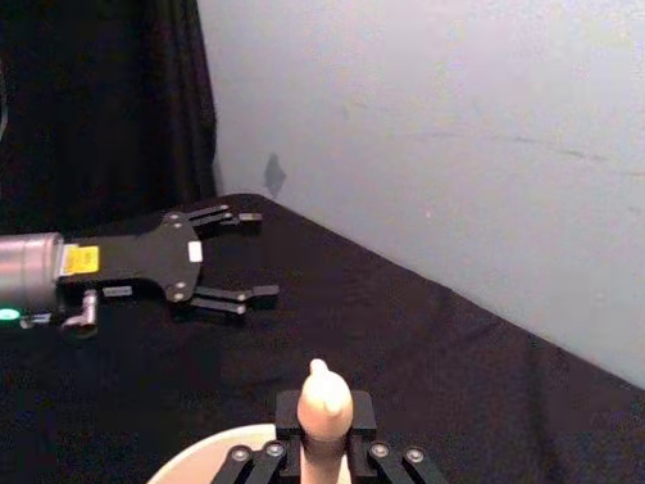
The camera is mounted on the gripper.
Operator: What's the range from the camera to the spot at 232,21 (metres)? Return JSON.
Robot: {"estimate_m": 0.795}
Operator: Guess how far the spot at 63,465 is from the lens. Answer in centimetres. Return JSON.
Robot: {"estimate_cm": 34.4}
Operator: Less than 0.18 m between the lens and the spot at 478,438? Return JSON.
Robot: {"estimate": false}
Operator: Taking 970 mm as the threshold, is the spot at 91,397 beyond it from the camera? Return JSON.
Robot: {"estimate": false}
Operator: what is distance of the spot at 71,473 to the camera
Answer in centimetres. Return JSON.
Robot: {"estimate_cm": 33.8}
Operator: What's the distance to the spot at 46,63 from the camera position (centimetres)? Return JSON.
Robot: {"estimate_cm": 82.5}
